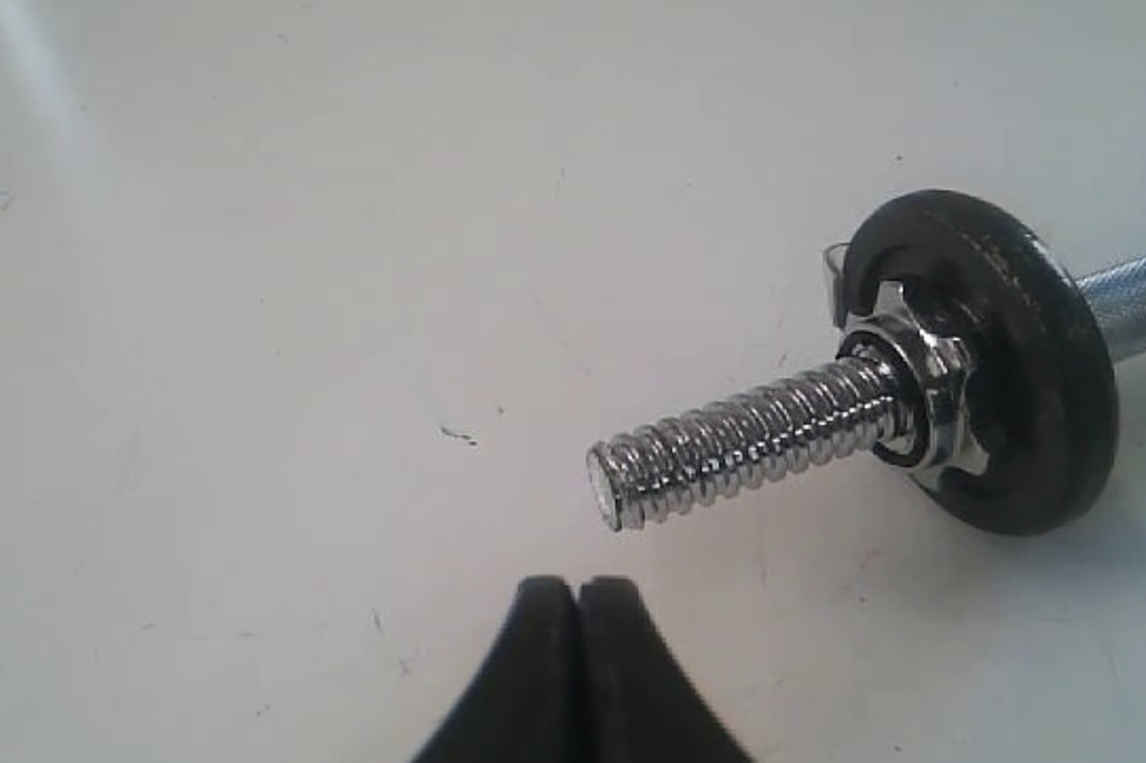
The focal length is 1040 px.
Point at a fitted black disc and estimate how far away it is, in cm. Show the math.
Location: (1041, 389)
Opposite edges: (920, 193), (1061, 523)
Span in pixels = sqrt((1061 - 920)**2 + (523 - 193)**2) = 359 px
True span ~ 8.4 cm
Depth = focal length * true span / span in pixels = 1040 * 8.4 / 359 = 24.3 cm
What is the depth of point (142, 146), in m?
0.46
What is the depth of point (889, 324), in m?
0.25
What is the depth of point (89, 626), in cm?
26.6
